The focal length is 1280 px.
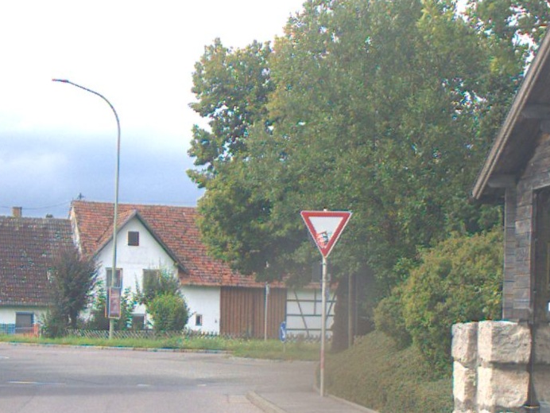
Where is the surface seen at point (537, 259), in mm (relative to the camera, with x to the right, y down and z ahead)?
(2613, 512, 13030)

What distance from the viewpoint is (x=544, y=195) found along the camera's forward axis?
13548mm

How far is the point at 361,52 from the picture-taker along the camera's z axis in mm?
23319

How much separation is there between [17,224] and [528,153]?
67.2 m

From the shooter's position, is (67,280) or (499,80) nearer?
(499,80)

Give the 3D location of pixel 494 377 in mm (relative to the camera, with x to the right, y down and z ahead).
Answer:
(2189, 1634, 12936)

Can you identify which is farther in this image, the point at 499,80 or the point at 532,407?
the point at 499,80

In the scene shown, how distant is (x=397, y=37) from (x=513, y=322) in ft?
33.5

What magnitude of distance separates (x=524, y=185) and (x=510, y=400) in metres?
2.13

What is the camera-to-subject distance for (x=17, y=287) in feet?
244

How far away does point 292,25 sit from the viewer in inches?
986

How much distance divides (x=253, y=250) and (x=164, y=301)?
592 inches

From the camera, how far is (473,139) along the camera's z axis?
21511 mm

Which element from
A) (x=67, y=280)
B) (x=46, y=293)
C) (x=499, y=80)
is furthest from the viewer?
(x=46, y=293)

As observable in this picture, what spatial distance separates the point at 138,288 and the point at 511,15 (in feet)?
195

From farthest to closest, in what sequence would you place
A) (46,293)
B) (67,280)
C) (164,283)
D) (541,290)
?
(46,293) → (164,283) → (67,280) → (541,290)

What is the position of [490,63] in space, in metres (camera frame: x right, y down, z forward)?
(3.51, -2.21, 21.54)

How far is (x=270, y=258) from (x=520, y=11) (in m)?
22.8

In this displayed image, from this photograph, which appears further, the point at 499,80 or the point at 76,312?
the point at 76,312

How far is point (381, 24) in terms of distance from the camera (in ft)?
73.0

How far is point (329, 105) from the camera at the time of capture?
23.1 metres

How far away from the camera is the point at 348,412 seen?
1818cm

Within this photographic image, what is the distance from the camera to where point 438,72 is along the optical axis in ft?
79.6
